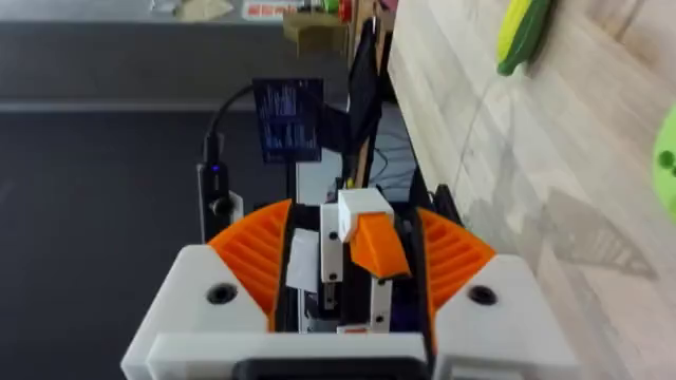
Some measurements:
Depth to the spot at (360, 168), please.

1.93 metres

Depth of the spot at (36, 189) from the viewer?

2.69 metres

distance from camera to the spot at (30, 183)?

2.72 metres

